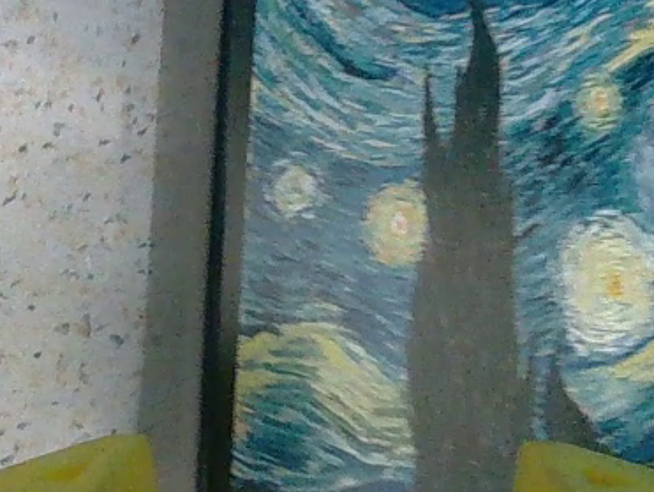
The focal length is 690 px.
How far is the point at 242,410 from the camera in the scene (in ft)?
0.391

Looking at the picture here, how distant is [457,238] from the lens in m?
0.134

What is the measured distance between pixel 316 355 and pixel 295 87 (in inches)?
1.90

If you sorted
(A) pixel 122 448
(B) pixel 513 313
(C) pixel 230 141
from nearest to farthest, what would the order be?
(A) pixel 122 448 < (C) pixel 230 141 < (B) pixel 513 313

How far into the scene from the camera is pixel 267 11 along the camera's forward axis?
0.395 feet

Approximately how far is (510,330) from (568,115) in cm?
4.7

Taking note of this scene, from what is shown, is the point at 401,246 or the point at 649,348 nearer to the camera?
the point at 401,246

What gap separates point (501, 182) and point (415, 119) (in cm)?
2.3

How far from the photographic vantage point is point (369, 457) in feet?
0.420

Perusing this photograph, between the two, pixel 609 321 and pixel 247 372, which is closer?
pixel 247 372

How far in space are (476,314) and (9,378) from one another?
125mm

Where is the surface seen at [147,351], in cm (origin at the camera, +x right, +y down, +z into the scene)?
(-5.1, 3.0, 19.5)

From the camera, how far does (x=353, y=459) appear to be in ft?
0.416

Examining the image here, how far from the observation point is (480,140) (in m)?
0.136

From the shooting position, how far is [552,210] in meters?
0.143

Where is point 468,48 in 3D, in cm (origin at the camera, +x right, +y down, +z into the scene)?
(2.8, -3.9, 13.5)

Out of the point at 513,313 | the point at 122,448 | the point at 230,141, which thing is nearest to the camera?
the point at 122,448

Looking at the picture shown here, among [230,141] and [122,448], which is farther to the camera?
[230,141]

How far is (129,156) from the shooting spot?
0.191m

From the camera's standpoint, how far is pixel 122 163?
19.0 centimetres

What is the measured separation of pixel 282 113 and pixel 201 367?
0.153 ft

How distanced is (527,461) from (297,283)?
0.166 feet

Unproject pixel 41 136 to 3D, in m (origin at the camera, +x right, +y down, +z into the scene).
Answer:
(-0.077, -0.029, 0.182)
